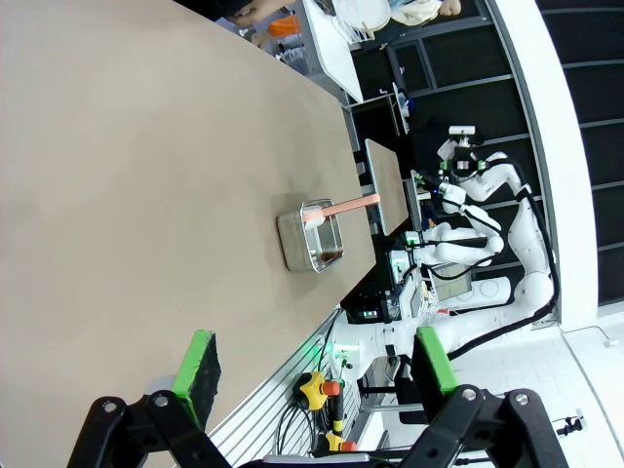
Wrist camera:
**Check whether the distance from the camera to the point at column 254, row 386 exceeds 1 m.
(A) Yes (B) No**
(B)

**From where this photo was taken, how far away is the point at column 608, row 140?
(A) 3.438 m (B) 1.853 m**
(A)

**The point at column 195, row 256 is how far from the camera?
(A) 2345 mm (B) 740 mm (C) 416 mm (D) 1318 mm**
(C)

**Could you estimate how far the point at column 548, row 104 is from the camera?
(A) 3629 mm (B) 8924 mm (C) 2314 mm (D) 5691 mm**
(A)

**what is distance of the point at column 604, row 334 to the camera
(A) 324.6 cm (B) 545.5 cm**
(A)

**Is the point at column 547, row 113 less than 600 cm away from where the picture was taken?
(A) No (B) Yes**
(B)

